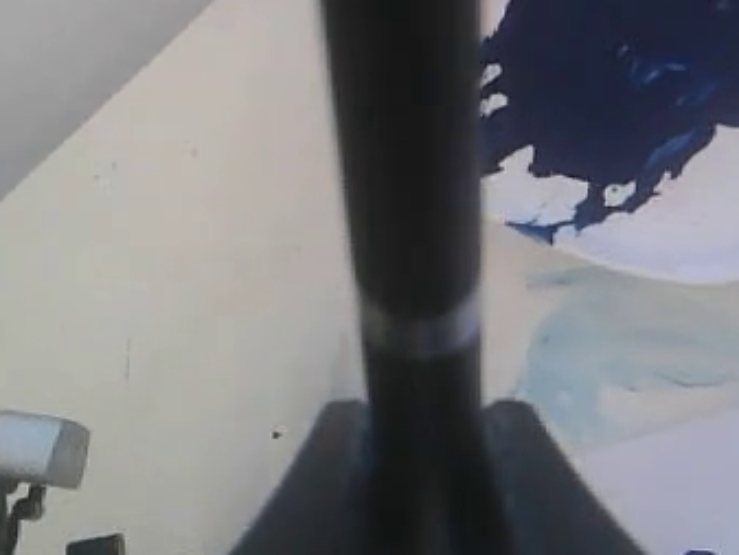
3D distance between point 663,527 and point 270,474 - 20.9 cm
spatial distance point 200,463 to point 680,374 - 27.1 cm
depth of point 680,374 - 34.7 cm
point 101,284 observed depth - 71.1 cm
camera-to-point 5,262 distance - 86.9 cm
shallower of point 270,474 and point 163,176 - point 270,474
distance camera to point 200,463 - 53.9 cm
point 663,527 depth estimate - 33.2 cm
